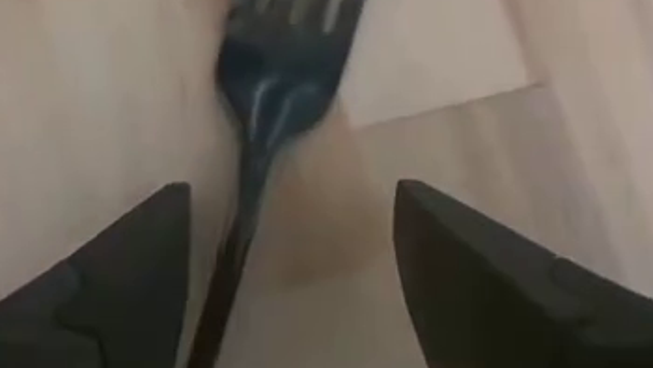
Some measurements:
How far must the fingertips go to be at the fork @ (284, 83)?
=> 2.2 cm
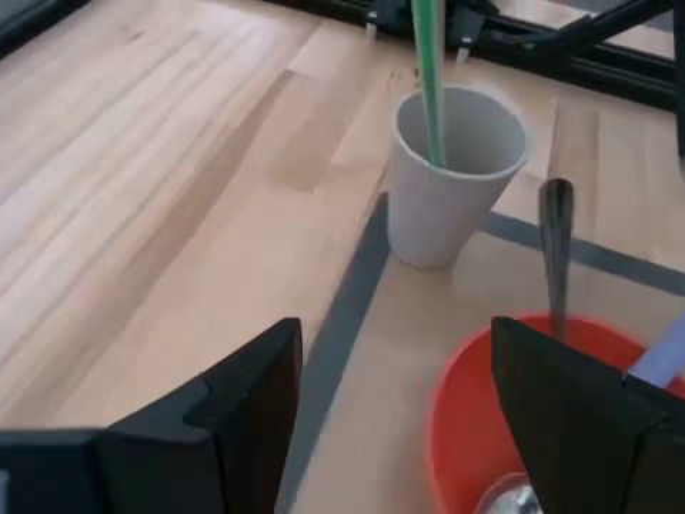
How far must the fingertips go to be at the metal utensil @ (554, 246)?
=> 17.0 cm
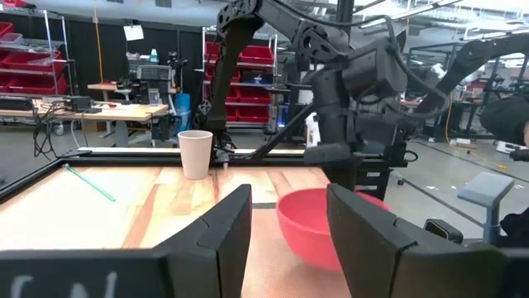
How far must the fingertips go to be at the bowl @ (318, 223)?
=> 32.0 cm
